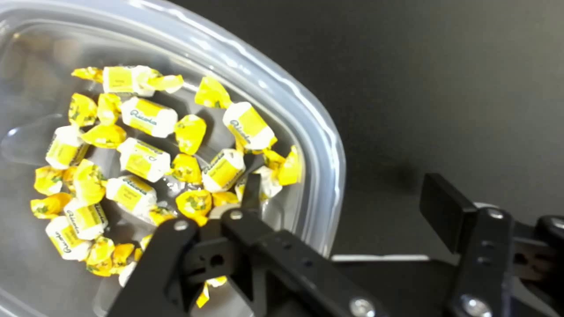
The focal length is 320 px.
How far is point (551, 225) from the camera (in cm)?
11.0
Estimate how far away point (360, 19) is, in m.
0.154
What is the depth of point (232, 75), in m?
0.154
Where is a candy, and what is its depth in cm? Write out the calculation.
Position in the image: (143, 160)
Edge pixels: (117, 148), (168, 171)
Apparent size = sqrt((168 - 117)**2 + (171 - 148)**2) = 56 px
Real size ~ 2.9 cm
Distance = focal length * real size / apparent size = 320 * 2.9 / 56 = 16.6 cm
